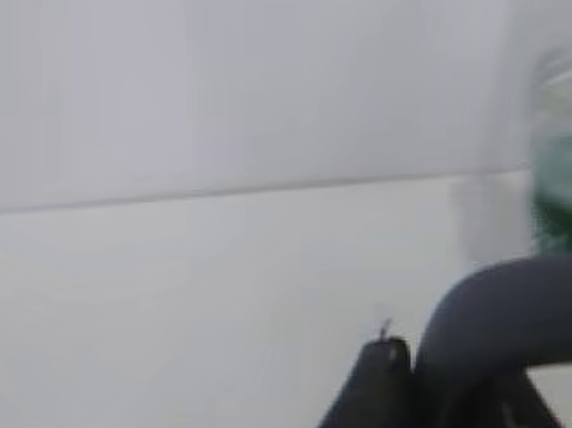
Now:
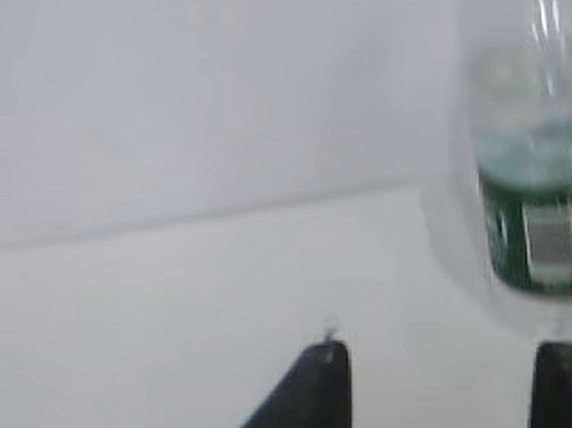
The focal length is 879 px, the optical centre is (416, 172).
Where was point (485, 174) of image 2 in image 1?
[543, 191]
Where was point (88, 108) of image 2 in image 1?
[99, 71]
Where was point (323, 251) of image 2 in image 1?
[344, 246]
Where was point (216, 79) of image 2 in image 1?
[240, 50]
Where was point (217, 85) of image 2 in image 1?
[241, 56]
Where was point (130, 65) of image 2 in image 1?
[146, 28]
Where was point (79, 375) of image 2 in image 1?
[74, 367]
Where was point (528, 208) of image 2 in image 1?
out of view
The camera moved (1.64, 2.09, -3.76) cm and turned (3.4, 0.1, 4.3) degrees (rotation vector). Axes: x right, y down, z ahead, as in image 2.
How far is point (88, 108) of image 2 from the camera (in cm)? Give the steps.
Match in image 1: (99, 71)
Lens distortion: small
Corrected for the turn = (99, 71) rotated by (-3.4, -0.1, -4.3) degrees = (94, 147)
Shift in y = 147 − 108 = 39 px
Pixels from centre = 147 − 172 = -25 px
Depth = (focal length × move down − pixels from centre × move ahead) / shift = (879 × 2.09 − (-25) × (-3.76)) / 39 = (1837.11 − 94) / 39 = 1743.11 / 39 = 44.7 cm
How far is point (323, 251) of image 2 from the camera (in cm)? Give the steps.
Match in image 1: (344, 246)
Lens distortion: small
Corrected for the turn = (344, 246) rotated by (-3.4, -0.1, -4.3) degrees = (350, 304)
Shift in y = 304 − 251 = 53 px
Pixels from centre = 304 − 172 = 132 px
Depth = (focal length × move down − pixels from centre × move ahead) / shift = (879 × 2.09 − 132 × (-3.76)) / 53 = (1837.11 − (-496.32)) / 53 = 2333.43 / 53 = 44.0 cm
